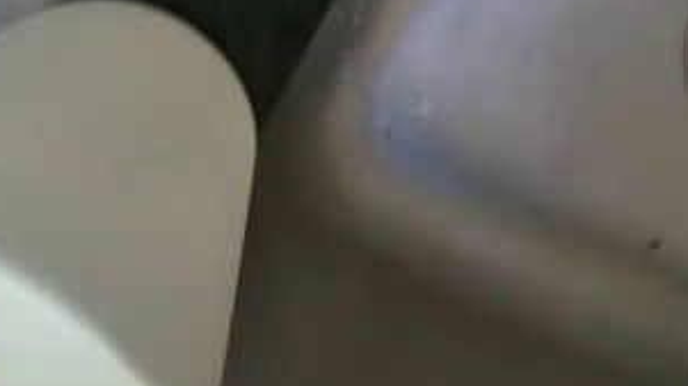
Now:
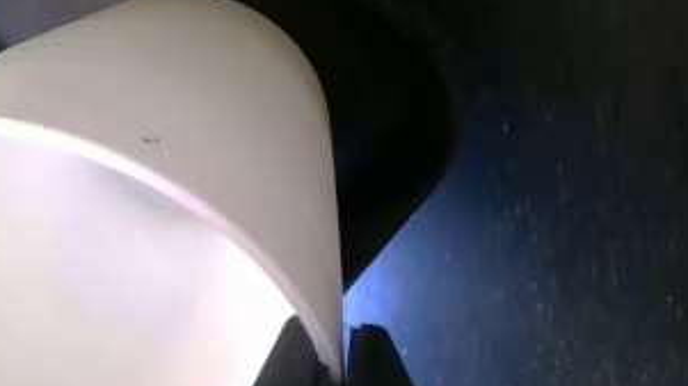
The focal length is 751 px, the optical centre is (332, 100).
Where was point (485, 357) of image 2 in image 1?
out of view
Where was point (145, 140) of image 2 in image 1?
moved
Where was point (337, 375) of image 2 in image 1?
on the gripper
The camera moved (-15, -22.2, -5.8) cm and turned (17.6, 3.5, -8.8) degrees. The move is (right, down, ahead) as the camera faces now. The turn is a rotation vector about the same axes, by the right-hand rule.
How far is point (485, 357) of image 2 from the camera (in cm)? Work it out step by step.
Same point in image 1: out of view, so can't triangulate
Depth ≈ 18.1 cm
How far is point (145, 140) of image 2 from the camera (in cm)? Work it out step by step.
Same point in image 1: it moved, so can't triangulate
Depth ≈ 7.9 cm
